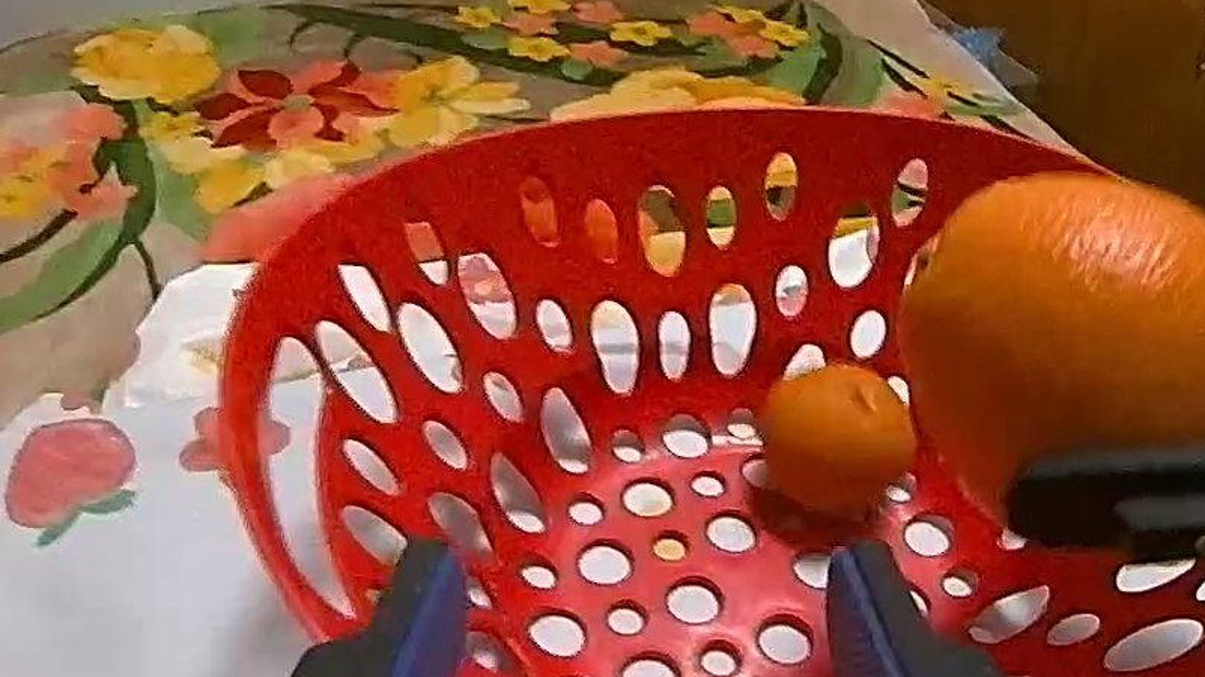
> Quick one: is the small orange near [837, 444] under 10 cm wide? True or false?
true
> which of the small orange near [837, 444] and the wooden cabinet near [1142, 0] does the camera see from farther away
wooden cabinet
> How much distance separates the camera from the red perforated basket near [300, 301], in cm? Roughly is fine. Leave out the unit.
19
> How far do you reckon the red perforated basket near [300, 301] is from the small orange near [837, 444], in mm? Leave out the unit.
143
